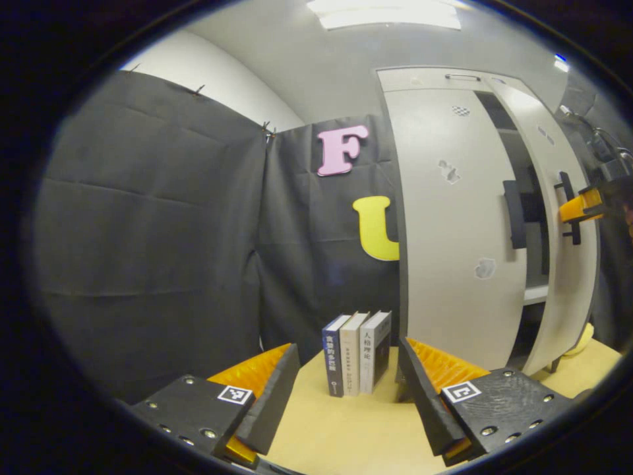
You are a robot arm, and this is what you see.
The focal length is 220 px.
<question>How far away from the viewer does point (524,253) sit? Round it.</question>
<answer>25 cm</answer>
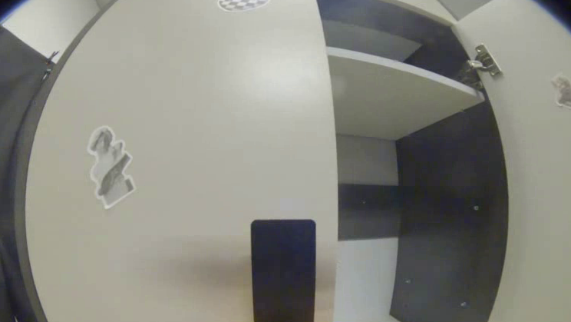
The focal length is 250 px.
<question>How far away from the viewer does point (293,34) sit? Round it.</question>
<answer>19 cm</answer>
